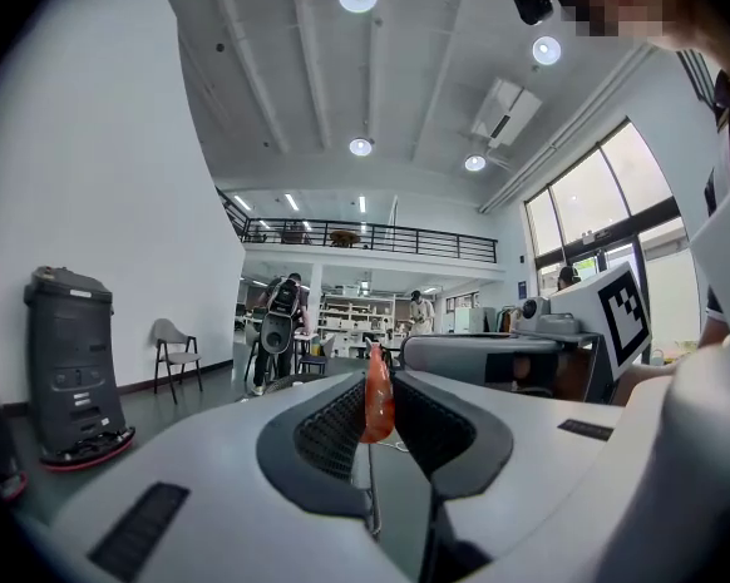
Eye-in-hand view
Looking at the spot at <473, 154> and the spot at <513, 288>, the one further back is the spot at <513, 288>.
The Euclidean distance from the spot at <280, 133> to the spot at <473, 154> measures 5.22 meters.
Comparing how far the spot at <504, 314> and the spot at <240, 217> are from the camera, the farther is the spot at <240, 217>.
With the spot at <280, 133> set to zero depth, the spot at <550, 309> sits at -4.07 meters.
